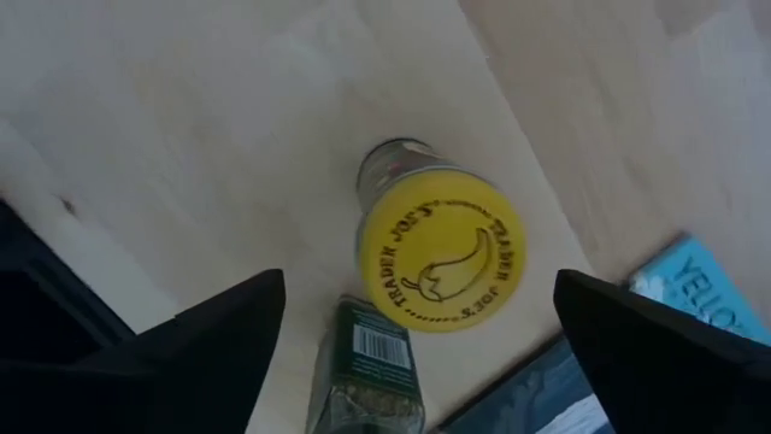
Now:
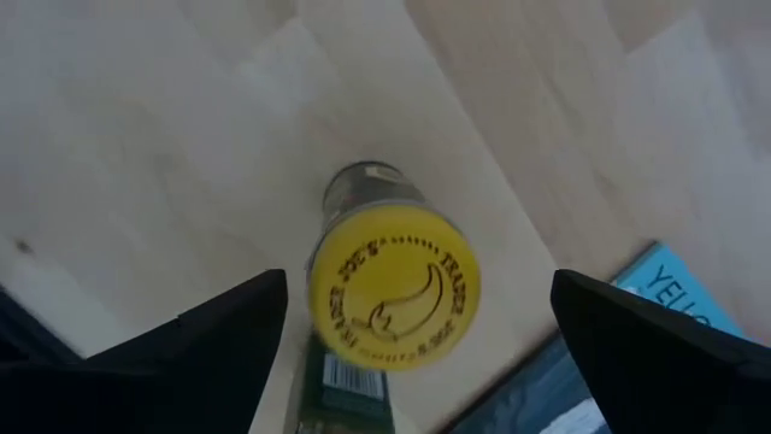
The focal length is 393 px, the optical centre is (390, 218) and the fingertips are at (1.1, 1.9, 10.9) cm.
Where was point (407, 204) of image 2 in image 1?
[459, 170]
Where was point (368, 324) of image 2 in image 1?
[416, 285]
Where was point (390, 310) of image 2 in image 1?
[439, 271]
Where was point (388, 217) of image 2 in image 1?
[440, 181]
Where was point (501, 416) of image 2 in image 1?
[519, 398]
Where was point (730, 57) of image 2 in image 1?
out of view
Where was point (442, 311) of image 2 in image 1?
[488, 277]
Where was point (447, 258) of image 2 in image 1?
[496, 224]
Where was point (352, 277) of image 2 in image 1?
[404, 237]
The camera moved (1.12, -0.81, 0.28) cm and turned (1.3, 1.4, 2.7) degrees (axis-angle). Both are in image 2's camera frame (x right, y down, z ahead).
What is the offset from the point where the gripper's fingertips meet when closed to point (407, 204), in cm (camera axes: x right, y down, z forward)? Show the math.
In image 1: (459, 170)
Lens distortion: small
With the camera's turn undone = (459, 170) rotated by (-1.3, -1.4, -2.7) degrees = (447, 176)
Disparity in x = 447 - 407 = 40 px
Pixels from centre = 447 - 390 = 57 px
Depth = (focal length * move right - pixels from centre * move ahead) / disparity = (393 * 1.12 - 57 * 0.28) / 40 = (440.16 - 15.96) / 40 = 424.2 / 40 = 10.6 cm
Right of the camera = (x - centre x) * depth / focal length = (407 - 390) * 10.6 / 393 = 0.5 cm
Down from the camera = (y - centre y) * depth / focal length = (204 - 218) * 10.6 / 393 = -0.4 cm
From the fingertips = (right, down, depth) - fingertips = (0.5, -0.4, 10.6) - (1.1, 1.9, 10.9) = (-0.6, -2.3, -0.3) cm
Would the fingertips close on that exact spot? no
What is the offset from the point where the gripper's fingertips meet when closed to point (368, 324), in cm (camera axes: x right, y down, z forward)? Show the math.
In image 1: (416, 285)
Lens distortion: small
With the camera's turn undone = (416, 285) rotated by (-1.3, -1.4, -2.7) degrees = (410, 293)
Disparity in x = 410 - 368 = 42 px
Pixels from centre = 410 - 390 = 20 px
Depth = (focal length * move right - pixels from centre * move ahead) / disparity = (393 * 1.12 - 20 * 0.28) / 42 = (440.16 - 5.6) / 42 = 434.56 / 42 = 10.3 cm
Right of the camera = (x - centre x) * depth / focal length = (368 - 390) * 10.3 / 393 = -0.6 cm
Down from the camera = (y - centre y) * depth / focal length = (324 - 218) * 10.3 / 393 = 2.8 cm
From the fingertips = (right, down, depth) - fingertips = (-0.6, 2.8, 10.3) - (1.1, 1.9, 10.9) = (-1.7, 0.9, -0.6) cm
Would the fingertips close on that exact spot? yes
